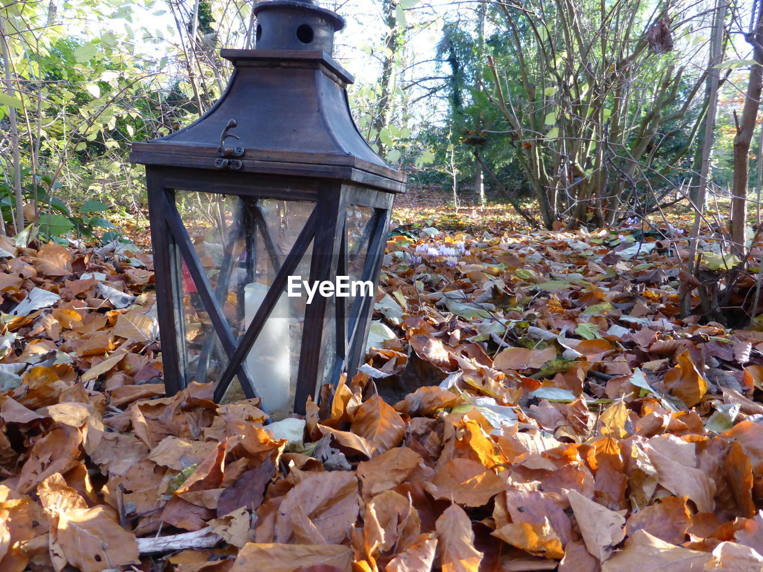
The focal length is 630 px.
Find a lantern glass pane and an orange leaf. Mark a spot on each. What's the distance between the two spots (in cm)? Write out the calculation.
Lantern glass pane: at (244, 288), depth ≈ 70.1 cm
Orange leaf: at (465, 482), depth ≈ 55.5 cm
Gap across the image ≈ 28.3 cm
Depth gap = 70.1 - 55.5 = 14.6 cm
Total distance = √(gap across the image² + depth gap²) = √(28.3² + 14.6²) = 31.8 cm
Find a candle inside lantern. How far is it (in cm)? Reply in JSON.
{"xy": [270, 351], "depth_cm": 71.0}
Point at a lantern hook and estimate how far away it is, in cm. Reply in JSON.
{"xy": [228, 149], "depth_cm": 60.0}
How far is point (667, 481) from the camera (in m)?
0.56
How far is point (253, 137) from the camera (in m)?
0.62
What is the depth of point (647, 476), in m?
0.57
